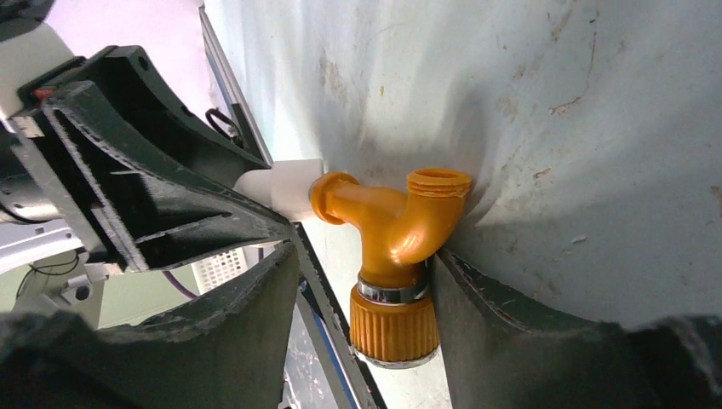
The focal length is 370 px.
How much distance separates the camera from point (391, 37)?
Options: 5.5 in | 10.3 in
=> 5.5 in
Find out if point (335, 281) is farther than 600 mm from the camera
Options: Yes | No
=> No
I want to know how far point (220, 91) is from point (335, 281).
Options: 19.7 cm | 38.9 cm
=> 38.9 cm
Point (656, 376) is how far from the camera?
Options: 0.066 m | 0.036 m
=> 0.036 m
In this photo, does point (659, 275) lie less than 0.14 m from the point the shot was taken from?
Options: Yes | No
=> Yes
